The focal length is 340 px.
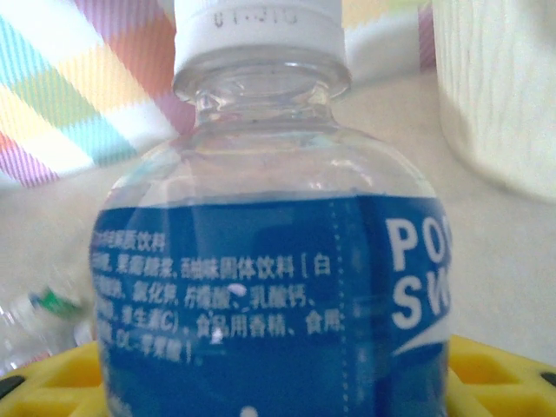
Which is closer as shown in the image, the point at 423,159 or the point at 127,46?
the point at 423,159

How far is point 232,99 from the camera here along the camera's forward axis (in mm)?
77

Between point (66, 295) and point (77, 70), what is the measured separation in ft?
0.92

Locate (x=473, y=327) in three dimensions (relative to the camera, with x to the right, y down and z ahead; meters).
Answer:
(0.152, 0.089, 0.258)

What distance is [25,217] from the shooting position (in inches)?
22.56

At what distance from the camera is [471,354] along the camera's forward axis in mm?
68

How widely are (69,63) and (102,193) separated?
188 mm

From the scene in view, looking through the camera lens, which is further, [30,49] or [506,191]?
[30,49]

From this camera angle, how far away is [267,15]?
0.07 metres

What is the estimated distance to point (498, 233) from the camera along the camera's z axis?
11.26 inches

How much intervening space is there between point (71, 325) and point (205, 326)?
370 mm

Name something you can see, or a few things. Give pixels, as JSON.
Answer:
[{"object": "clear blue-labelled bottle", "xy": [261, 287]}]

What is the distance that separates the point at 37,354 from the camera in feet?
1.10

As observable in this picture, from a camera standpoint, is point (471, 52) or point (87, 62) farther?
point (87, 62)

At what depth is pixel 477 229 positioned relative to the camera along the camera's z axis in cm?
29.4

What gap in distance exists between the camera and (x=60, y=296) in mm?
378

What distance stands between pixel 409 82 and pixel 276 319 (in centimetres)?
43.5

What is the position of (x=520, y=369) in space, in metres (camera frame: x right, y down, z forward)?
(0.046, 0.030, 0.063)
